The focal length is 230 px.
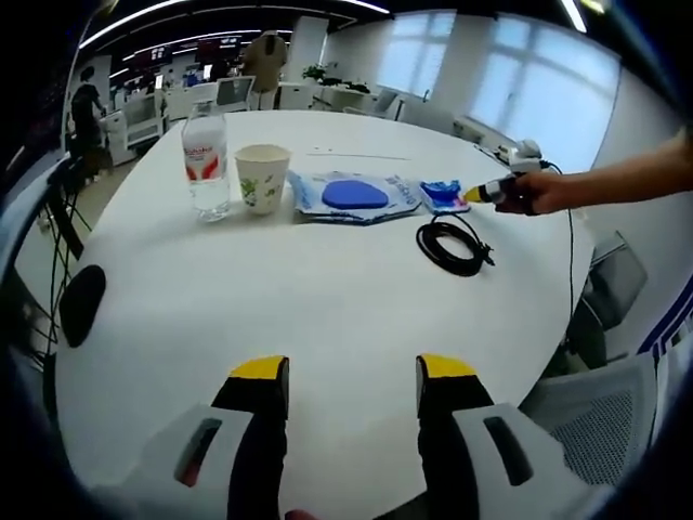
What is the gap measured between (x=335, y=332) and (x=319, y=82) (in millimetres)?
3759

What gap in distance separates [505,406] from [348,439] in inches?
4.71

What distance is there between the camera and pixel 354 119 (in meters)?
0.865

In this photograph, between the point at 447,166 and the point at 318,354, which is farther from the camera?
the point at 447,166

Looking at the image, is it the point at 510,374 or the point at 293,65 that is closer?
the point at 510,374

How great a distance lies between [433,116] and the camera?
147.4 cm

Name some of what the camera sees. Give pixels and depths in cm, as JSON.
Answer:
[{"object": "smaller", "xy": [441, 195], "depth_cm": 40.6}, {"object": "white round tabletop", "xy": [324, 291], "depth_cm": 22.1}, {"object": "larger", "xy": [355, 197], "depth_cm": 33.7}]

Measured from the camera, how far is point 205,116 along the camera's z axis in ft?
0.555

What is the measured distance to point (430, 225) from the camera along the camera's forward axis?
1.094ft

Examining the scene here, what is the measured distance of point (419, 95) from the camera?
2.807 m

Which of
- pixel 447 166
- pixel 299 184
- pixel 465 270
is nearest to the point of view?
pixel 465 270

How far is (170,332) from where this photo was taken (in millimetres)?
148

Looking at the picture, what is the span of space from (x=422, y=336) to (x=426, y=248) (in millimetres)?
134

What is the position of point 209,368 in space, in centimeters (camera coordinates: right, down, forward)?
(-11.4, 8.8, 14.0)

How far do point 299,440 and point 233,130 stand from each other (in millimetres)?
737

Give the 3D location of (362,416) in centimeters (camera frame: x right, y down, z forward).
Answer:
(0.7, 12.0, 14.3)

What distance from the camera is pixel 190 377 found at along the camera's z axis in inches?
5.06

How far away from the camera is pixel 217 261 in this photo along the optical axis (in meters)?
0.215
